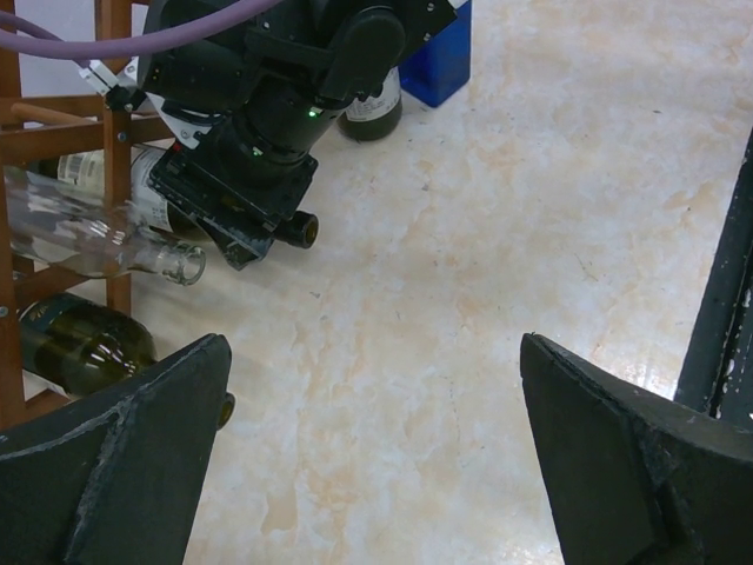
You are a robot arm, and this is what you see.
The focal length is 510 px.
Would the blue bottle remain out ahead of the end effector after it moves 93 cm forward?
(A) No
(B) Yes
(A)
In the photo, does the blue bottle appear to the left of the hand?
(A) No
(B) Yes
(A)
